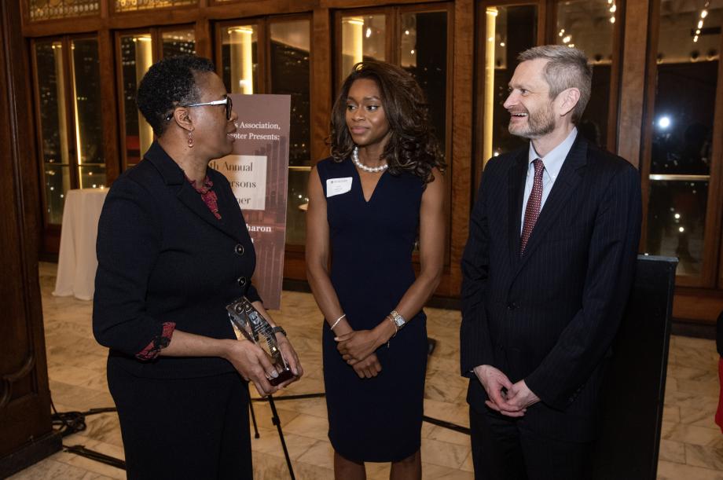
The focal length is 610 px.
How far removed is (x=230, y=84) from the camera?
7188mm

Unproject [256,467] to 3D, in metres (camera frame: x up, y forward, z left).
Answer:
(-1.17, 3.13, 0.54)

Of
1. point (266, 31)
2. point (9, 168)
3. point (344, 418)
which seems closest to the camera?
point (344, 418)

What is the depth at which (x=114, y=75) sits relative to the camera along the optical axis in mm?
7766

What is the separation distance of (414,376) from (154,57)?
648cm

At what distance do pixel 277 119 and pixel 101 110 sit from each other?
5.47 meters

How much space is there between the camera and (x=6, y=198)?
3.05 meters

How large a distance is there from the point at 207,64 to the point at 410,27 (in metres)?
4.92

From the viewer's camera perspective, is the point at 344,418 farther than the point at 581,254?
Yes

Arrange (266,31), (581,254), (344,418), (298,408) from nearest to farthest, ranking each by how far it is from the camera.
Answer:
(581,254)
(344,418)
(298,408)
(266,31)

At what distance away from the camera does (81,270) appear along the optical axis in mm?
6598

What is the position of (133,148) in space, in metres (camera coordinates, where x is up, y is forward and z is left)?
(1.19, 7.89, 2.96)

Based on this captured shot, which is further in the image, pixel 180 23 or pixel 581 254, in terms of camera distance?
pixel 180 23

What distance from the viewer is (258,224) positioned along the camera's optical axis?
12.4ft

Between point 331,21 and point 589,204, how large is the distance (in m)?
5.35

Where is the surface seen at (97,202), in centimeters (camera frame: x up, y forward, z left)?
(40, 652, 283)

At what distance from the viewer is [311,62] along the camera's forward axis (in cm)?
666

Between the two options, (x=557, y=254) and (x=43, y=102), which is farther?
(x=43, y=102)

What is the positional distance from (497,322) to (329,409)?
2.83 feet

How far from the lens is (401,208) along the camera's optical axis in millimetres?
2244

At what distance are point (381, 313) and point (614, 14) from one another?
452 centimetres

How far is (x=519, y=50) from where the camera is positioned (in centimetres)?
588

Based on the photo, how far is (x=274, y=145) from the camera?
3.62 m
